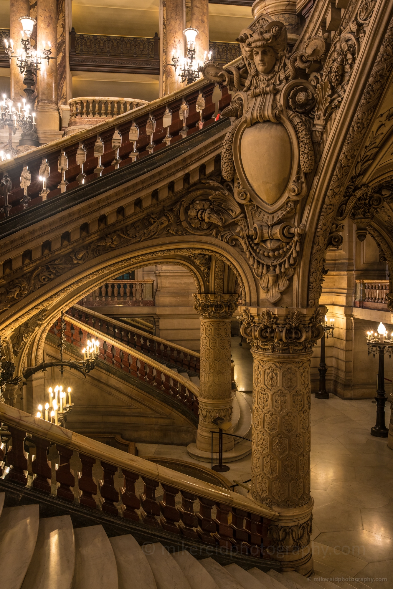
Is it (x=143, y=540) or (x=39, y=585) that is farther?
(x=143, y=540)

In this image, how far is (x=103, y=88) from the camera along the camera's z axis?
1744 centimetres

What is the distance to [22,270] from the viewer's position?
440 cm

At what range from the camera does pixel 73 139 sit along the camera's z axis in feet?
15.8

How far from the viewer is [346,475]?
24.8ft

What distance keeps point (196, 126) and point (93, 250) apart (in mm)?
2022

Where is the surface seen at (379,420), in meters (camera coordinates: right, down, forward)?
(4.12, 2.85, 9.50)

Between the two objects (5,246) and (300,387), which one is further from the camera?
(300,387)

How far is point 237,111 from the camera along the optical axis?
4609 millimetres

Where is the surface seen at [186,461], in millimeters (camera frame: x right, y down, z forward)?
(-192, 3341, 8430)

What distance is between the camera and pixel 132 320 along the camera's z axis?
12773 mm

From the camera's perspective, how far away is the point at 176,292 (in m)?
12.5

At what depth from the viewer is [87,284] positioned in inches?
292

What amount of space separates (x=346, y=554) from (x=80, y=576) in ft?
12.6

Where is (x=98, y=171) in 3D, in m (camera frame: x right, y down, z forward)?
(-1.12, -1.40, 4.79)

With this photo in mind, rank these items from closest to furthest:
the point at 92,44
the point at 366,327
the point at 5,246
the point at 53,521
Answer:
the point at 53,521 < the point at 5,246 < the point at 366,327 < the point at 92,44

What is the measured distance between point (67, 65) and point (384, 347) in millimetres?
12631

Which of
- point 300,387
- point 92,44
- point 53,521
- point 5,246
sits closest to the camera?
point 53,521

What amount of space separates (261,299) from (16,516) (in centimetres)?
324

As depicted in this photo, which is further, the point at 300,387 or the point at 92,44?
the point at 92,44

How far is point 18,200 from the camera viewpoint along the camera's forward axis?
14.6 ft

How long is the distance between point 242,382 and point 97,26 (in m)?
15.3

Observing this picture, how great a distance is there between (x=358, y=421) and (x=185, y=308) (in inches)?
217
